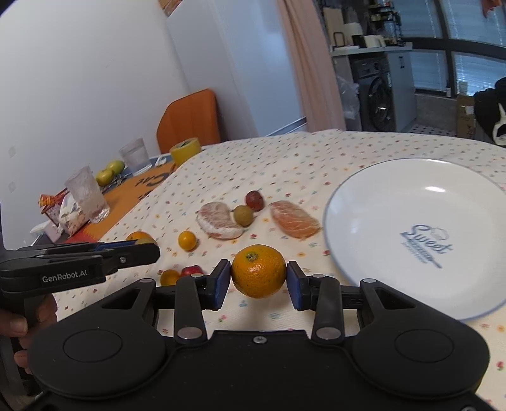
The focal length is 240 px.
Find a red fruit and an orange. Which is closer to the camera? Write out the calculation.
Red fruit: at (253, 199), depth ≈ 30.6 cm
Orange: at (259, 267), depth ≈ 12.8 cm
Depths: 12.8 < 30.6
Closer: orange
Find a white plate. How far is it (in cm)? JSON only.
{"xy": [422, 226], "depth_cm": 19.7}
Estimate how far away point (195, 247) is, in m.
0.287
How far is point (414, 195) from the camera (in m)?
0.225
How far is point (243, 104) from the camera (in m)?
0.980
